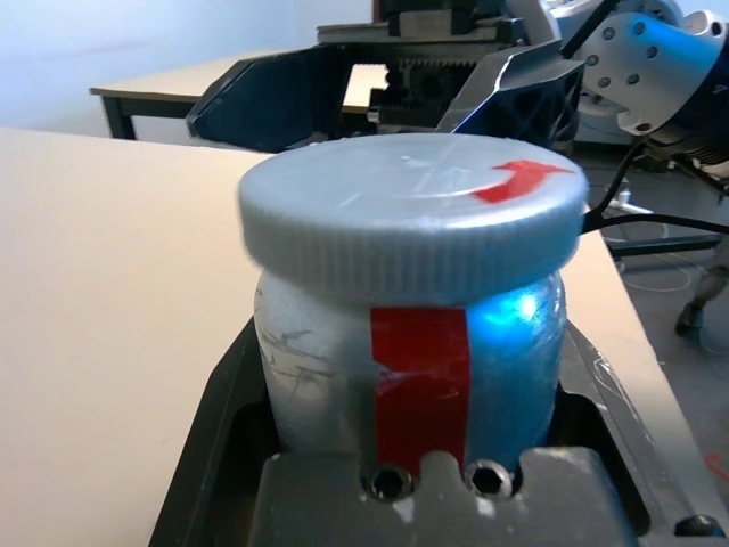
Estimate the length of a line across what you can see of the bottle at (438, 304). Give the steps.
Real span ≈ 5.8 cm
Edge pixels: (255, 304), (564, 304)
Span in the image = 564 − 255 = 309 px
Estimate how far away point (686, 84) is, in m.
0.209
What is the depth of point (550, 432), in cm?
9.1
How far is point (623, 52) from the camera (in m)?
0.210
